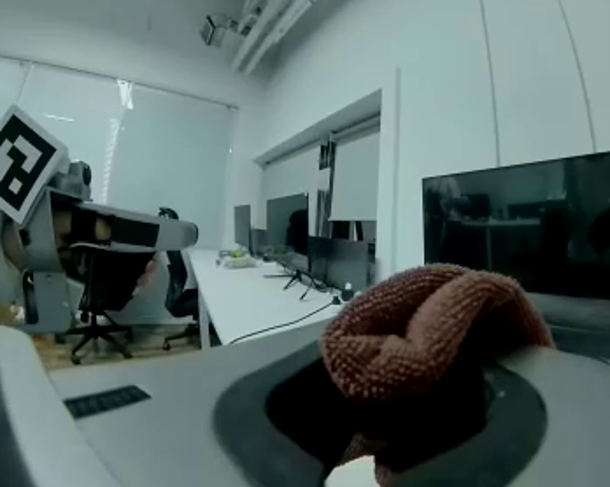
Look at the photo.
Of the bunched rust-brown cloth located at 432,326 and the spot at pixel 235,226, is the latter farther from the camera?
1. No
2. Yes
2.
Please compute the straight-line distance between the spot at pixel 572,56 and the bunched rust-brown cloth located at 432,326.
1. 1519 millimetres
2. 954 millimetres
2.
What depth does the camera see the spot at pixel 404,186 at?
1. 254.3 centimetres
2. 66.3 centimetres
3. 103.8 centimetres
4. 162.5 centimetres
3.
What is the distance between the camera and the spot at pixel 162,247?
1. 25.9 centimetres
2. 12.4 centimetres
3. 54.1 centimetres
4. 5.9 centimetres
1.
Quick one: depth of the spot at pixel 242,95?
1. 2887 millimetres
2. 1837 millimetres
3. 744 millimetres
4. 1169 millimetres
1.
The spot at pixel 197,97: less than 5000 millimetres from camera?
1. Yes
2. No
1.
